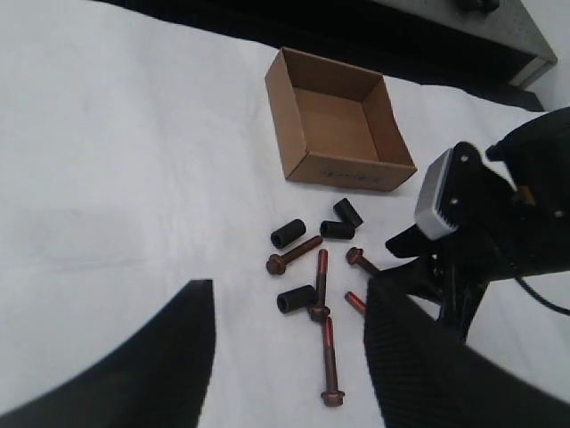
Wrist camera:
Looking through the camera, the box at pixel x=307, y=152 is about 43.1cm away.
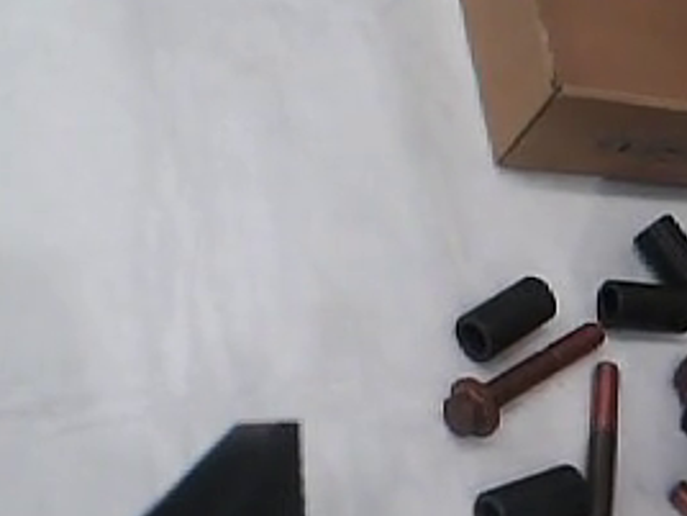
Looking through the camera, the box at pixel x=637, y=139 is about 45.8cm away.
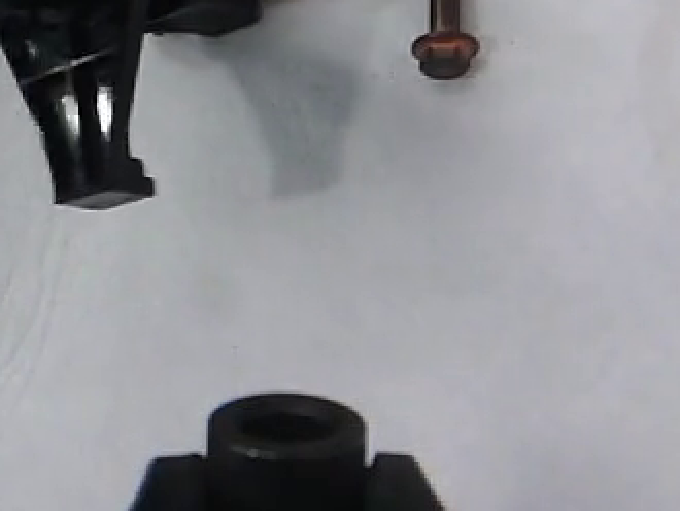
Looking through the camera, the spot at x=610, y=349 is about 26.9cm away.
